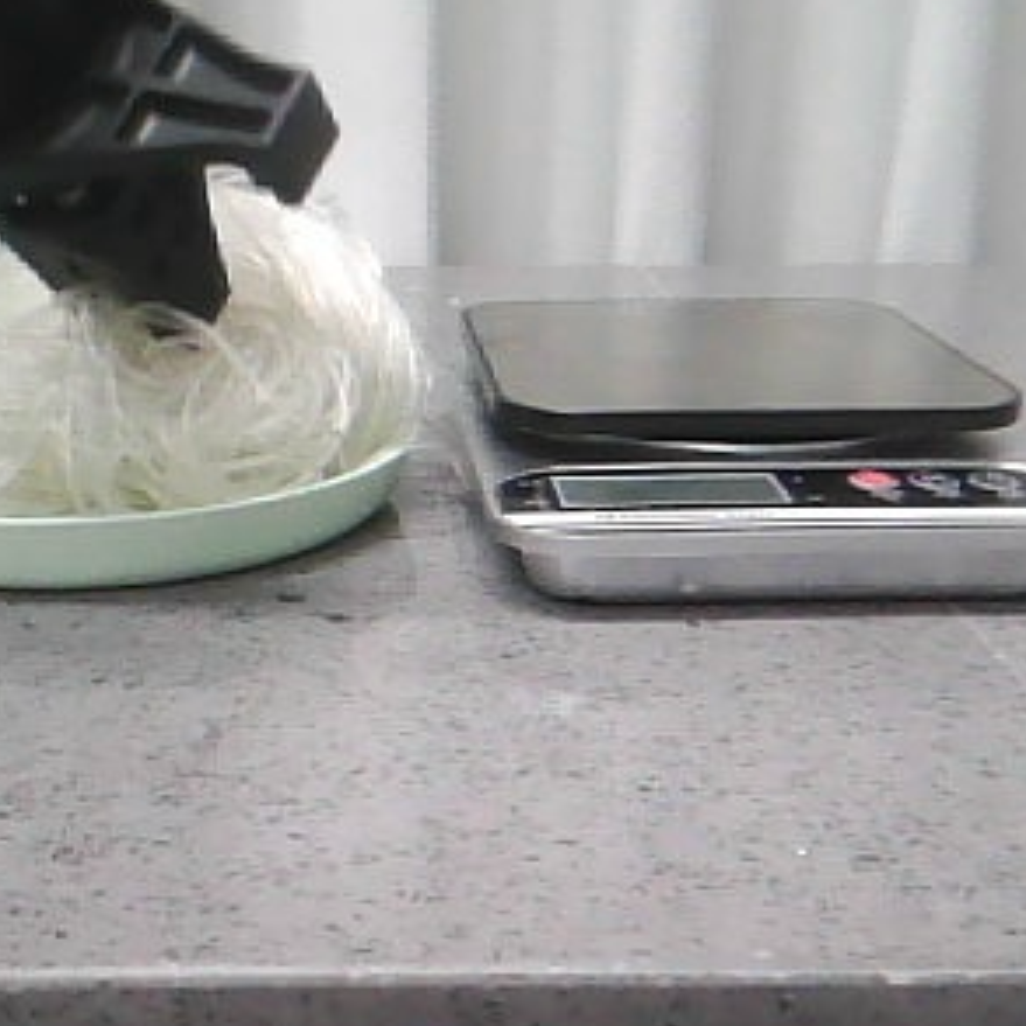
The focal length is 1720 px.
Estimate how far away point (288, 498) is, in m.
0.416
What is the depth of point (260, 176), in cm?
33.0
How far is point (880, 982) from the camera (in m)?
0.261
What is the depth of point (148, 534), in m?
0.398
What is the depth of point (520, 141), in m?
0.902
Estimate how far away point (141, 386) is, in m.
0.414
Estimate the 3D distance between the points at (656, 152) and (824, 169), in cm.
12.3
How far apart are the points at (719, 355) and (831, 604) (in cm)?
53.4
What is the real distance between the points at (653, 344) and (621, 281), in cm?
3.5
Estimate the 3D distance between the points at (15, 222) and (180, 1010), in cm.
18.8
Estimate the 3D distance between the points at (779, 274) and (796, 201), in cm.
3.8
